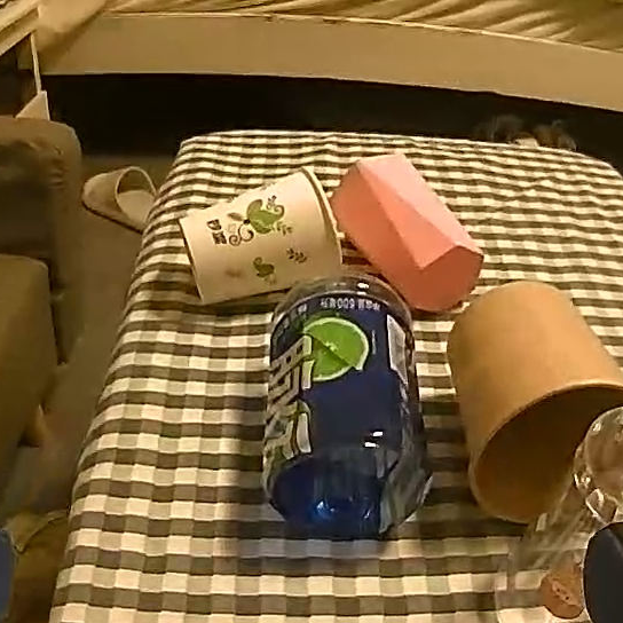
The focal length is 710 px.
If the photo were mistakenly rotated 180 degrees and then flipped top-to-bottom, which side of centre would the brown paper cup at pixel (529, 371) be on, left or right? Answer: Left
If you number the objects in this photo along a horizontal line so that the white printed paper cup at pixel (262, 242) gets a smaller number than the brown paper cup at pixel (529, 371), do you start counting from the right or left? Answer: Left
